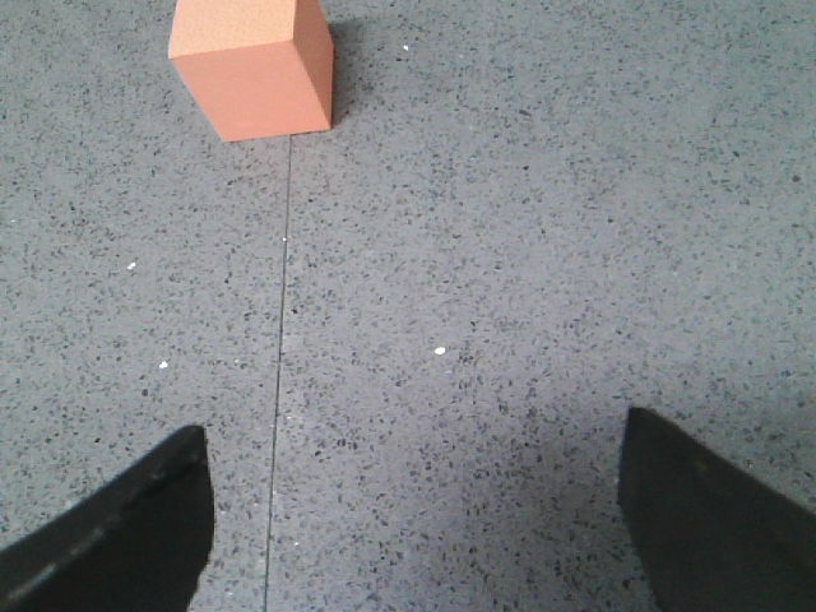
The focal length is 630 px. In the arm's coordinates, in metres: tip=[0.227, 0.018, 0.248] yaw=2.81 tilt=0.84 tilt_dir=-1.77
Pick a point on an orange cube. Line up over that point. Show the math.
Orange cube: at (253, 60)
Spot straight below the gripper: (474, 539)
Offset right in the picture ≈ -0.086 m
Offset up in the picture ≈ 0.203 m
Picture right, in the arm's axes = (cos(yaw), sin(yaw)) = (cos(2.81), sin(2.81)) = (-0.946, 0.326)
Picture up, in the arm's axes = (-sin(yaw), cos(yaw)) = (-0.326, -0.946)
Move = offset right * picture right + offset up * picture up = -0.086 * (-0.946, 0.326) + 0.203 * (-0.326, -0.946) = (0.015, -0.220) m
Target = tip + move = (0.227, 0.018) + (0.015, -0.220) = (0.242, -0.202) m
Distance to move = sqrt(0.015^2 + (-0.220)^2) = 0.221 m
Lined up before moving (within 0.02 m)? 0.221 >= 0.02, so no
